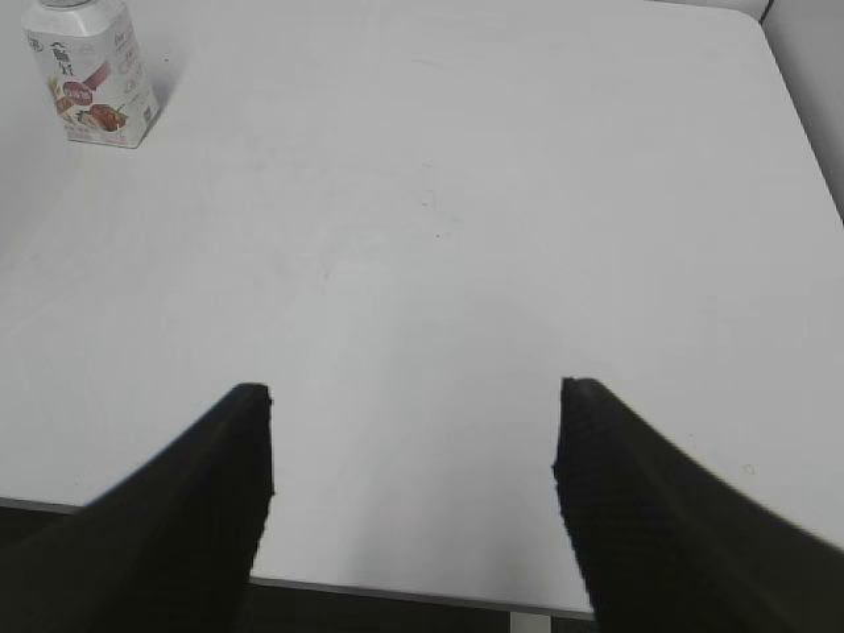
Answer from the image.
**The bottle on the left side of the tool? Yes or no?**
Yes

**Question for the scene: gripper goes 80 centimeters ahead in its facing direction — is the bottle still beyond it? Yes or no?**
No

